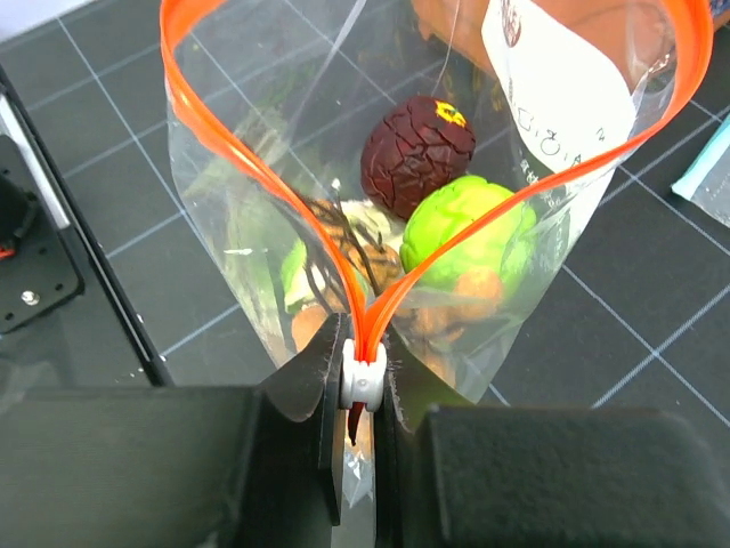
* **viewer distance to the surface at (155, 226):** 376mm
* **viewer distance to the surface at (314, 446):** 63mm
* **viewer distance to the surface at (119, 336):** 334mm
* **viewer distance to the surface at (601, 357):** 314mm
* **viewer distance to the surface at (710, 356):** 311mm
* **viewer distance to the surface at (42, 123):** 430mm
